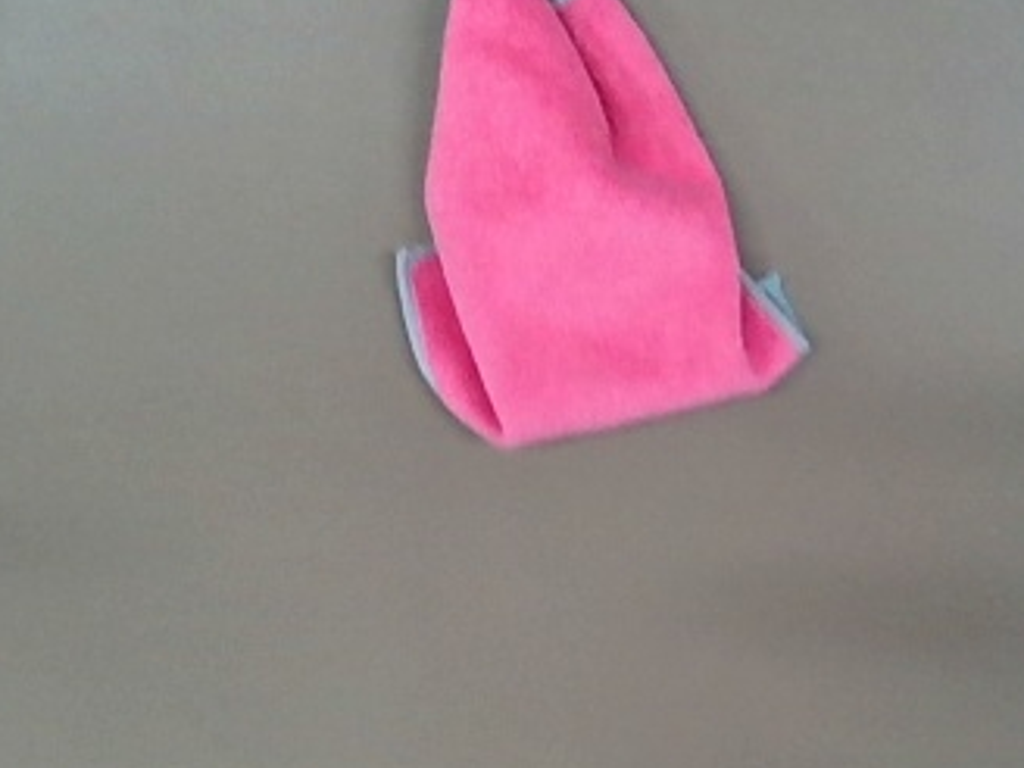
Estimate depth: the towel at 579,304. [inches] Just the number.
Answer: 20.3
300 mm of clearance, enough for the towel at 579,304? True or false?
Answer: true
